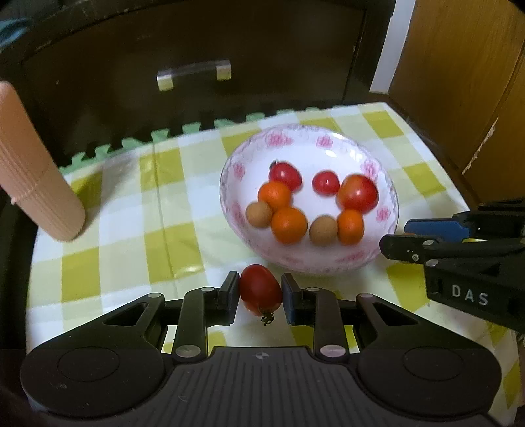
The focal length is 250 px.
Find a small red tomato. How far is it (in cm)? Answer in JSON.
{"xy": [325, 183], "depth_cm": 24.7}
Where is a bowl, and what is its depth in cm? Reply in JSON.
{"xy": [314, 148], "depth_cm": 28.7}
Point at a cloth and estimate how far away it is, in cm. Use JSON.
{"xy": [157, 232], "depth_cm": 23.9}
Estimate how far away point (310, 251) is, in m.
0.23
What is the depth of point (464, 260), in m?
0.08
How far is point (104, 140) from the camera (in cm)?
29.1
